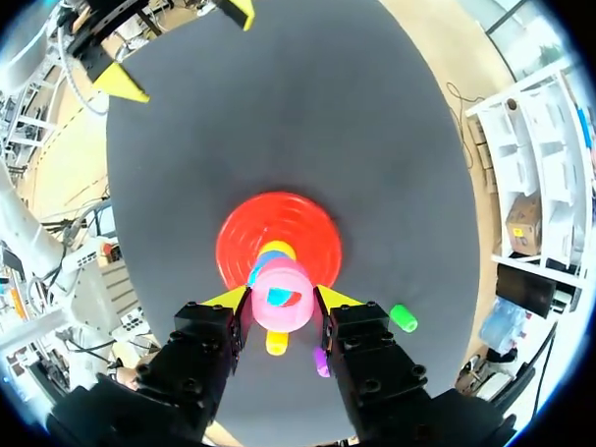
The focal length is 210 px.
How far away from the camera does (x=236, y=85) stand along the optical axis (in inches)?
10.40

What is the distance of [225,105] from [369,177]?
0.800 ft

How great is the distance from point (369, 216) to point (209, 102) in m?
0.303

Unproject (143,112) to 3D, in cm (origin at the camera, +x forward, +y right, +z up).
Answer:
(26.1, -28.2, 20.1)

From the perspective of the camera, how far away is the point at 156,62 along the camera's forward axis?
0.248 m

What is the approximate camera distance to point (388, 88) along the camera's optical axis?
270 mm

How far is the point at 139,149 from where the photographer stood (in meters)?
0.269

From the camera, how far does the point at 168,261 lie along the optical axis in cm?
28.9

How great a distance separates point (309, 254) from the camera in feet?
0.878

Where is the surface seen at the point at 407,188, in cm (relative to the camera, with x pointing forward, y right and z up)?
(28.8, 17.1, 5.3)

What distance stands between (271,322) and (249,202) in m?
0.188

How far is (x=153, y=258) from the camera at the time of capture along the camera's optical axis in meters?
0.288

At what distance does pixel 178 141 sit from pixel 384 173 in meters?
0.323

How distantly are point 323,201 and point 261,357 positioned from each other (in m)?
0.285

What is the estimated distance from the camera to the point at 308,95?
0.270m

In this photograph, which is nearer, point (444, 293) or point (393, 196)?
point (393, 196)

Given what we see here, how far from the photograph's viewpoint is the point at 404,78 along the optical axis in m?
0.267

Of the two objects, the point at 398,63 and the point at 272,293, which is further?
the point at 398,63

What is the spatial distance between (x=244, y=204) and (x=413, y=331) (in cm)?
37.8

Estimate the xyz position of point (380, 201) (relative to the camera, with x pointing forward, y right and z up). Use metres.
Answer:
(0.289, 0.122, 0.031)
